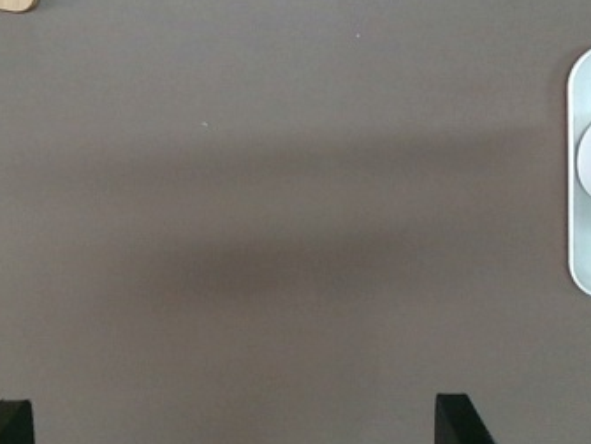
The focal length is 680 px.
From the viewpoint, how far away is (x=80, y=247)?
580 millimetres

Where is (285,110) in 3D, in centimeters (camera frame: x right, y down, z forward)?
(-0.8, -9.2, 55.0)

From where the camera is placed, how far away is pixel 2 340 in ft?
1.979

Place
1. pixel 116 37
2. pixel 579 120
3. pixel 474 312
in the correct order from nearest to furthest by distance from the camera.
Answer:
pixel 116 37 → pixel 579 120 → pixel 474 312

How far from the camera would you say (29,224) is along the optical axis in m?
0.572

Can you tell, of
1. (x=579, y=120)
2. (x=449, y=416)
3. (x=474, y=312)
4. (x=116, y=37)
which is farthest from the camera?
(x=474, y=312)

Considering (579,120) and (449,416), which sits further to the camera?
(579,120)

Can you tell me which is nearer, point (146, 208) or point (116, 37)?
point (116, 37)

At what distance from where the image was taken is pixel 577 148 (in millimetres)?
570

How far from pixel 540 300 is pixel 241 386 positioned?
27.5 cm

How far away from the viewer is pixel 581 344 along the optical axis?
2.054 ft

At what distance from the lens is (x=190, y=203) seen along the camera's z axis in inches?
22.52

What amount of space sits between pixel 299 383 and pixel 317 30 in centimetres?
31.0

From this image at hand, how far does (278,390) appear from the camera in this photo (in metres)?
0.628

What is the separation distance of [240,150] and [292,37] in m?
0.101

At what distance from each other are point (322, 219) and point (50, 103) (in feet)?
0.800

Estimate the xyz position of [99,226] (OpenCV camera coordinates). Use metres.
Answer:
(-0.166, 0.003, 0.575)

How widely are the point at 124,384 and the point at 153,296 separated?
90 millimetres

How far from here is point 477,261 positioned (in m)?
0.598

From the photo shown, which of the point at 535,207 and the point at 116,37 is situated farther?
the point at 535,207

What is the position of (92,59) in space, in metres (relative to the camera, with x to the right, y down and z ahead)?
(-0.163, -0.130, 0.532)

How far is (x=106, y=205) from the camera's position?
1.869 ft

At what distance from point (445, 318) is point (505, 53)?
0.233m
